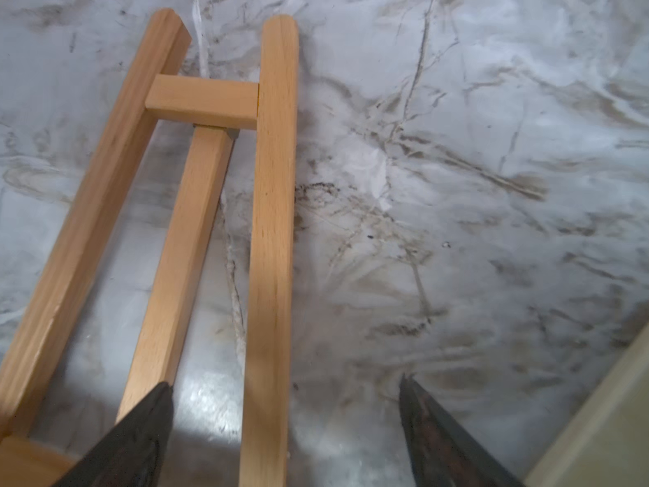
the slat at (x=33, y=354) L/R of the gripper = left
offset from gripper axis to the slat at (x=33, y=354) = left 0.126 m / down 0.021 m
